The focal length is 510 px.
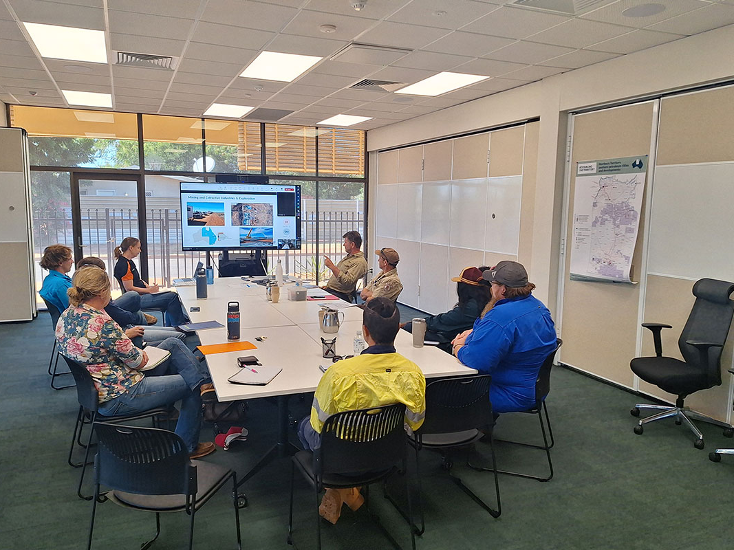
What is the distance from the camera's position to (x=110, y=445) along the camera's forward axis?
6.72 feet

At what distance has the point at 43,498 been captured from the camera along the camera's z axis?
2871 millimetres

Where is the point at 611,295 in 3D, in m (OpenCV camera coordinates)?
(2.30, 0.19, 4.83)

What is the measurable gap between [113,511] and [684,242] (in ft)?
14.6

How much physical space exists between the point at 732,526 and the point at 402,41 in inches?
156

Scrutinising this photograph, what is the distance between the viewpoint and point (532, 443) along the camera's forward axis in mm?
3649

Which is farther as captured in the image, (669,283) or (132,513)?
(669,283)

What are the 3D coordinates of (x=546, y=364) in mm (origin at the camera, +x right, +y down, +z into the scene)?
(1077, 535, 3082)

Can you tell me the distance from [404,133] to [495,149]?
84.1 inches

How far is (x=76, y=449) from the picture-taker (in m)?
3.45

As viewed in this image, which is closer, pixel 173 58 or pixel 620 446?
pixel 620 446

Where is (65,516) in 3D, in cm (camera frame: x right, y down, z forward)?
(-159, 128, 270)

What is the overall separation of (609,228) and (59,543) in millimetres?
4698

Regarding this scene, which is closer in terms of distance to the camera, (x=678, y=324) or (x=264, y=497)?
(x=264, y=497)

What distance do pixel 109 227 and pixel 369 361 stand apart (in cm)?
703

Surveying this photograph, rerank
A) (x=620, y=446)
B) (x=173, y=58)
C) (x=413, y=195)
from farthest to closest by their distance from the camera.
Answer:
(x=413, y=195) > (x=173, y=58) > (x=620, y=446)

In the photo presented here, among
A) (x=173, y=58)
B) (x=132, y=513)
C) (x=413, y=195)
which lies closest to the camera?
(x=132, y=513)

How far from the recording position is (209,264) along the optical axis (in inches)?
315

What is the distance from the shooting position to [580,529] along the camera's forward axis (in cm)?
267

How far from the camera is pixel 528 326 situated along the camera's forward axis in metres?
2.98

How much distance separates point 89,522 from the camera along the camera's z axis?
2602 mm

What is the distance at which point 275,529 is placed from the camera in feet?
8.64

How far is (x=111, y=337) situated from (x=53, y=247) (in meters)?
2.04
